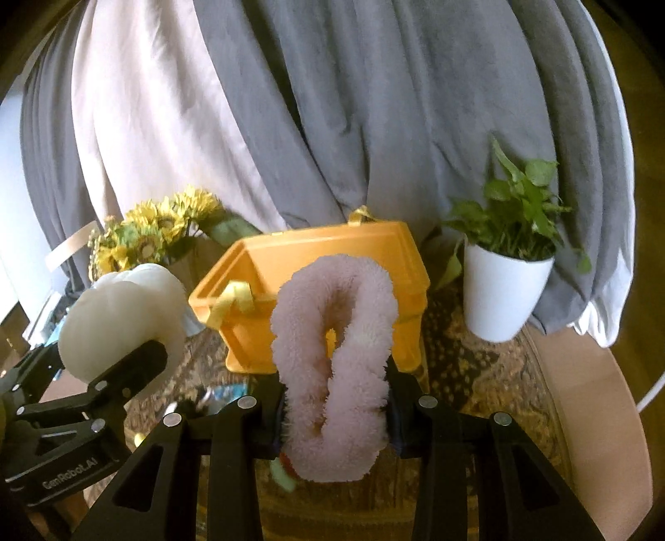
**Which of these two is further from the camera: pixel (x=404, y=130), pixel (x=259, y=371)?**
pixel (x=259, y=371)

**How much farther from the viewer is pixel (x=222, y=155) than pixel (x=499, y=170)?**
9.0 centimetres

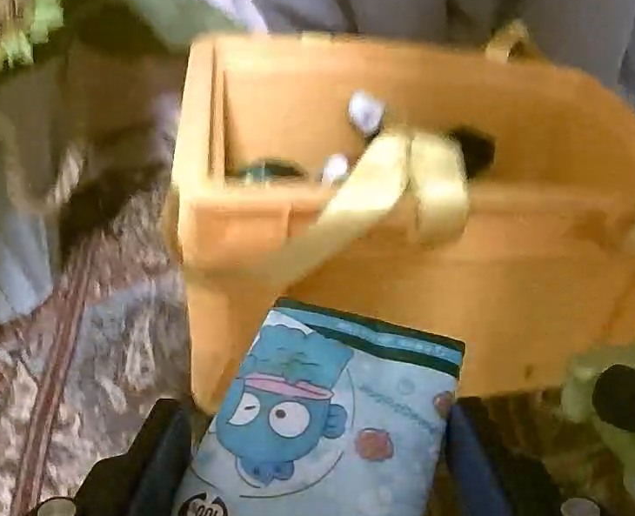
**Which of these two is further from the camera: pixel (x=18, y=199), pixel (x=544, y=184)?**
pixel (x=544, y=184)

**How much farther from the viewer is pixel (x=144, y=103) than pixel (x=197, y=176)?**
22.7 centimetres

